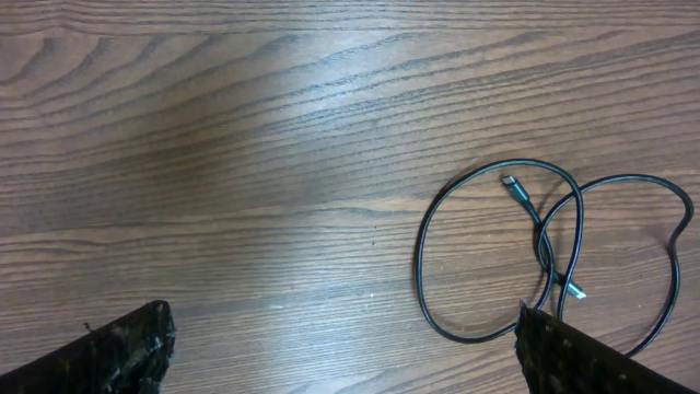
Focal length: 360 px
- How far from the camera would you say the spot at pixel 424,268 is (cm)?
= 30.5
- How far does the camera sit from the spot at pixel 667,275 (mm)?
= 360
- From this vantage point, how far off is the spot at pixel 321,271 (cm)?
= 28.8
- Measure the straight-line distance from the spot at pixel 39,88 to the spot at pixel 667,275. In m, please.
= 0.558
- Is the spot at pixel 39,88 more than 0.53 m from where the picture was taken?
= no
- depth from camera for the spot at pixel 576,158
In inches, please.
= 12.0
